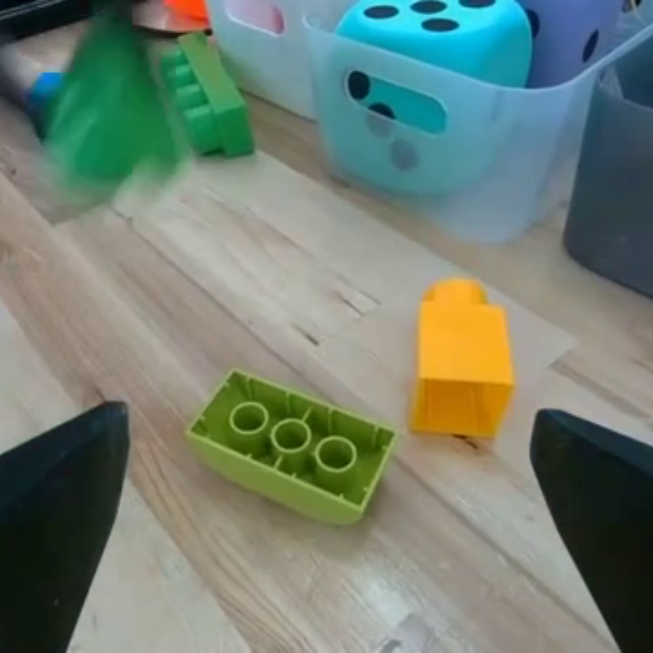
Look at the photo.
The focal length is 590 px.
Which way should the yellow brick located at x=461, y=360 slide to reach the nearer side edge of the photo, right or left?
right

Which is horizontally closer to the image's left edge, the yellow brick located at x=461, y=360 or the lime brick located at x=292, y=441?
the lime brick

